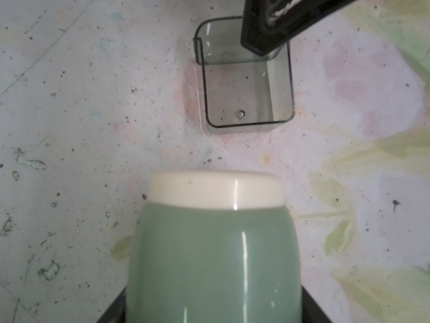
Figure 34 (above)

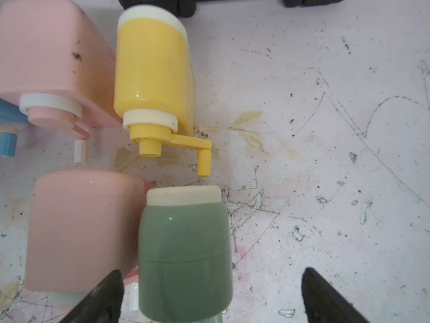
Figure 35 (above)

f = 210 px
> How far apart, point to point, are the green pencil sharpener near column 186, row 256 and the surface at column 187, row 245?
The Euclidean distance from the green pencil sharpener near column 186, row 256 to the surface at column 187, row 245 measures 0.5 cm.
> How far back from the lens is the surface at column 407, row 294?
Measured from the camera, the surface at column 407, row 294 is 18.6 cm away.
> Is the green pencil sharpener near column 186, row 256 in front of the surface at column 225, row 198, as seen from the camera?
Yes
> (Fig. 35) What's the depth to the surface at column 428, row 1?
The depth of the surface at column 428, row 1 is 22.6 cm.
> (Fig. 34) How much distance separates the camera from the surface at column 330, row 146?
The surface at column 330, row 146 has a depth from the camera of 14.3 cm.
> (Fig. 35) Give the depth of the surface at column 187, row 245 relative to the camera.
Along the camera's viewing axis, the surface at column 187, row 245 is 10.9 cm out.
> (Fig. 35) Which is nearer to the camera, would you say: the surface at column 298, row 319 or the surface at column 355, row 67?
Weighing the surface at column 298, row 319 against the surface at column 355, row 67 for camera distance, the nearer is the surface at column 298, row 319.
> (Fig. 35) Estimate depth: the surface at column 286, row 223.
Seen from the camera, the surface at column 286, row 223 lies at a depth of 19.3 cm.
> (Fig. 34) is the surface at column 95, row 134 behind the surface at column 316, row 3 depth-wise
Yes
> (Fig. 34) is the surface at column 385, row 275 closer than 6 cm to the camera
No
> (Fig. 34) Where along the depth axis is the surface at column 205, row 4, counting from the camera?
The surface at column 205, row 4 sits 14.9 cm from the camera.
